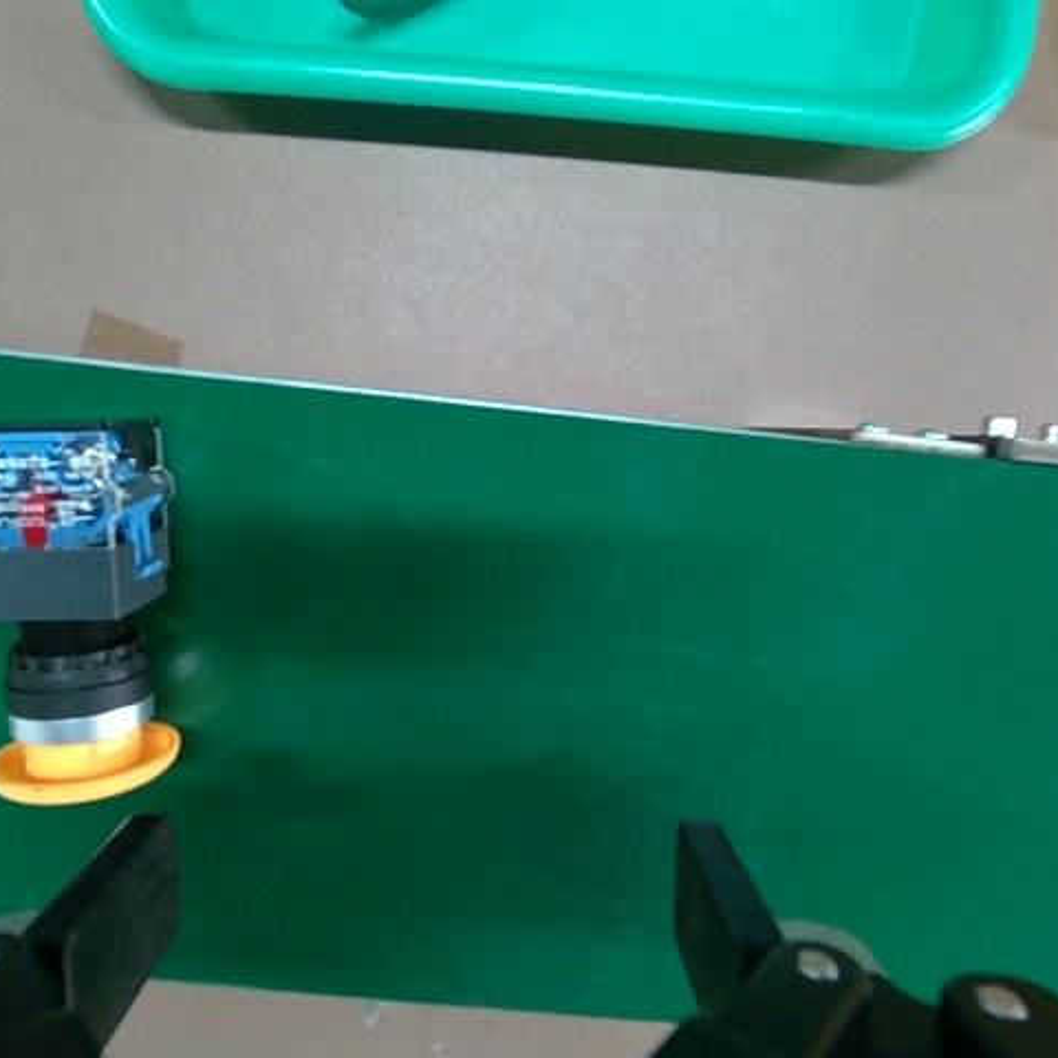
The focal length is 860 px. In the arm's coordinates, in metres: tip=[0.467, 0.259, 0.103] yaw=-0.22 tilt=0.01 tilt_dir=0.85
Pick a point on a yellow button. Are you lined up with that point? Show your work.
Yellow button: at (56, 605)
Where the gripper would land: (442, 767)
Offset right in the image ~ -0.077 m
Offset up in the image ~ 0.045 m
Image right, in the arm's axes = (cos(yaw), sin(yaw)) = (cos(-0.22), sin(-0.22)) = (0.976, -0.218)
Image up, in the arm's axes = (-sin(yaw), cos(yaw)) = (0.218, 0.976)
Move = offset right * image right + offset up * image up = -0.077 * (0.976, -0.218) + 0.045 * (0.218, 0.976) = (-0.065, 0.061) m
Target = tip + move = (0.467, 0.259) + (-0.065, 0.061) = (0.402, 0.320) m
Distance to move = sqrt((-0.065)**2 + 0.061**2) = 0.089 m
Lined up (within 0.02 m)? 0.089 >= 0.02, so no
